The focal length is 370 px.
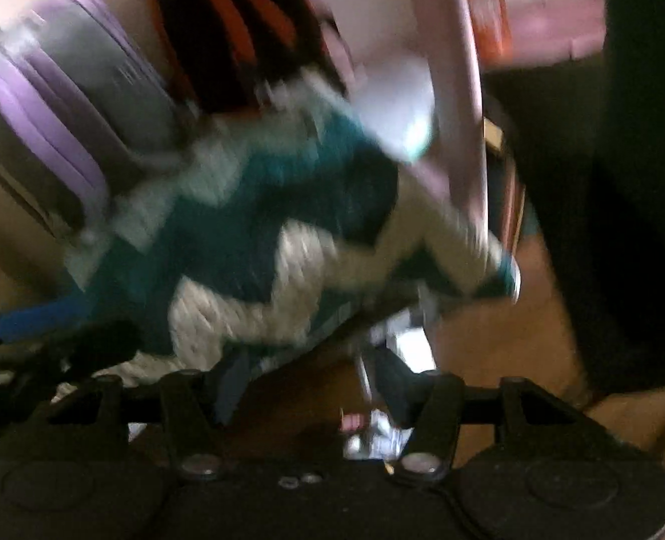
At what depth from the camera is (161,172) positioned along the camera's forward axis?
1.928ft

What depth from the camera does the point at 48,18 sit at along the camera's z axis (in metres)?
0.322

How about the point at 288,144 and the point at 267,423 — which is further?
the point at 267,423

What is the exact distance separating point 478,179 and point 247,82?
418 mm

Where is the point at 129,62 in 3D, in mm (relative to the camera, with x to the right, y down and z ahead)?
(-318, -331, 456)

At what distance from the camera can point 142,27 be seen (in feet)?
1.688

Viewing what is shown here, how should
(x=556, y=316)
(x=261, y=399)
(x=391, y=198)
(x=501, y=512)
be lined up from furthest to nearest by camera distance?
(x=261, y=399), (x=556, y=316), (x=391, y=198), (x=501, y=512)

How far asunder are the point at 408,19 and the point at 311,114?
416mm

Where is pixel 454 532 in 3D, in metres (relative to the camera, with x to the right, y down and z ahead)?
(0.018, 0.037, 0.041)

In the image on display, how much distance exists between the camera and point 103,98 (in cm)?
45.4

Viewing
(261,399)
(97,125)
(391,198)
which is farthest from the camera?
(261,399)

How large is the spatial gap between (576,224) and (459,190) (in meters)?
0.226

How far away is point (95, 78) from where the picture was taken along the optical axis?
1.402 ft

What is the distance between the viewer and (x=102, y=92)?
447 millimetres

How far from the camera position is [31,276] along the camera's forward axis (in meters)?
0.727

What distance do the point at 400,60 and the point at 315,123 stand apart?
372 millimetres

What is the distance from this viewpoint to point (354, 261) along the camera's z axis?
0.442m

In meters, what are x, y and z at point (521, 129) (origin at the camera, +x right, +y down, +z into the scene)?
(0.191, -0.140, 0.321)

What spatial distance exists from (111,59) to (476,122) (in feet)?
1.732

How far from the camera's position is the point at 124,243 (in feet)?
1.773

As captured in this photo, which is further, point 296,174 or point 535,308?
point 535,308

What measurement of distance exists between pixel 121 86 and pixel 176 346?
1.360ft

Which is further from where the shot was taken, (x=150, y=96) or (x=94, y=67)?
(x=150, y=96)
